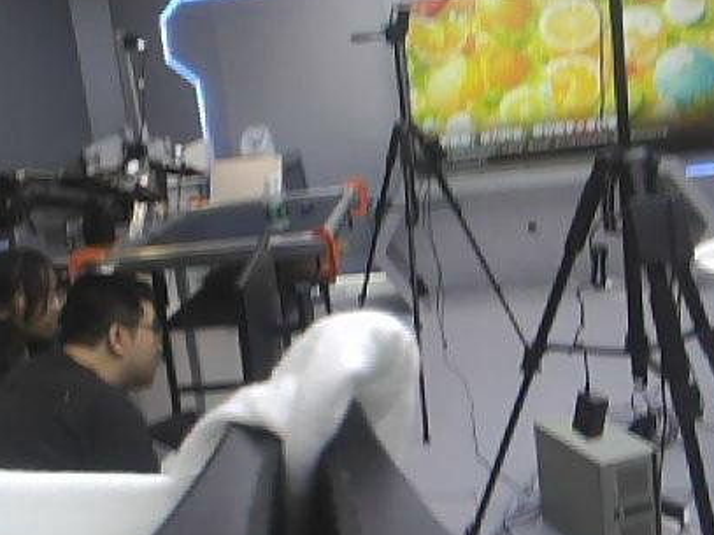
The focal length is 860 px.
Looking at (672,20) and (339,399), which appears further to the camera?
(672,20)

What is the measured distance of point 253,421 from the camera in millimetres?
108

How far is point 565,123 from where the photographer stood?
15.607 ft

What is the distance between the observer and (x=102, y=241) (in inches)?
104.29

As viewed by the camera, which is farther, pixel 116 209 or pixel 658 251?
pixel 116 209

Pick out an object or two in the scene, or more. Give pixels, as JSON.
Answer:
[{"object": "T-shirt", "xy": [334, 362]}]

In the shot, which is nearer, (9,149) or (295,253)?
(295,253)

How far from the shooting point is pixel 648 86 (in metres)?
4.607

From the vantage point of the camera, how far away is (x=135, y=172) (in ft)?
9.295

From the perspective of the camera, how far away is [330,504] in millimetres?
93

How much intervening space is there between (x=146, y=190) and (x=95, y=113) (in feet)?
8.547

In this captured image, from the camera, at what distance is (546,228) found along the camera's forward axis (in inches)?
188.82

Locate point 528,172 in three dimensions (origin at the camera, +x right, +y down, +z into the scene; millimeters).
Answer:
(930, -518, 4789)

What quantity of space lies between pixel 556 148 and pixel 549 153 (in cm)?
4.5

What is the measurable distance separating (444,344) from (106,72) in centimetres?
267.0

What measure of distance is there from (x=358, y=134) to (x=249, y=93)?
2.247ft

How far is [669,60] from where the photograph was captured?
15.002ft

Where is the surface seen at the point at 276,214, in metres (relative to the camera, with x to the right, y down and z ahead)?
(-0.267, -0.174, 2.849)
